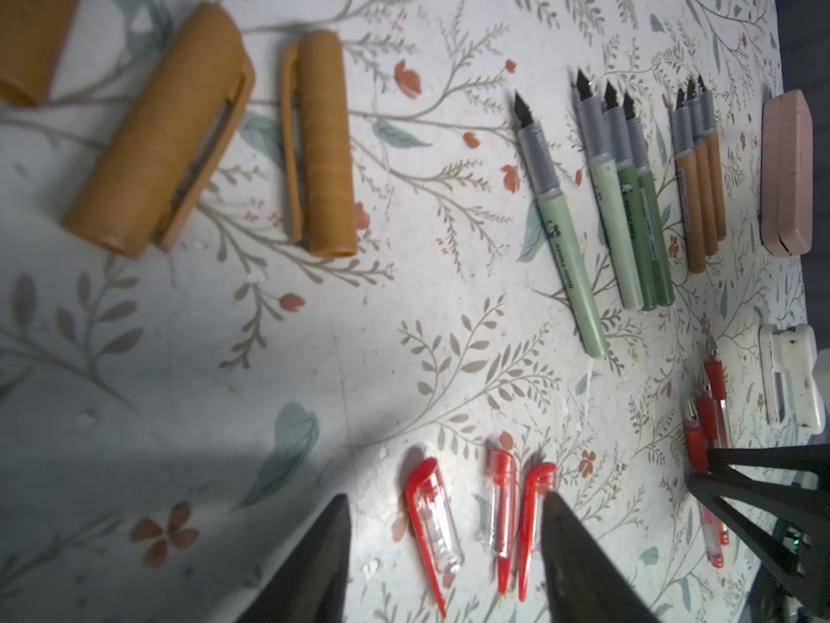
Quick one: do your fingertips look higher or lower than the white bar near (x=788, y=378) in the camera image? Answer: lower
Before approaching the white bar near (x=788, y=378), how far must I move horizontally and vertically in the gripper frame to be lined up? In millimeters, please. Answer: right: 346 mm / down: 127 mm
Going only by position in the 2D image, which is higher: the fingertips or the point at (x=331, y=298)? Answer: the point at (x=331, y=298)
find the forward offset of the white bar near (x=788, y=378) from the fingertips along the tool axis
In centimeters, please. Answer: 22.3 cm
